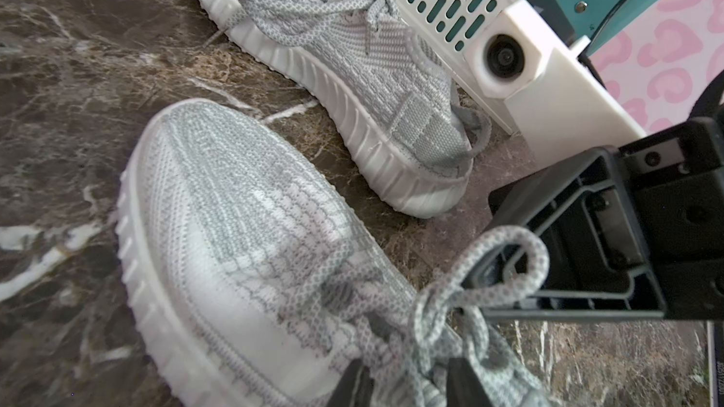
Seen from the wrist camera, if a straight sideways move brings the gripper against the shoe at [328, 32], which side of the shoe, right or left, gets touched? Right
Calling sorted(objects, key=lambda o: o.y) on pixel coordinates with y pointing down, which is last, the ribbed sole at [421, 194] or the shoe? The ribbed sole
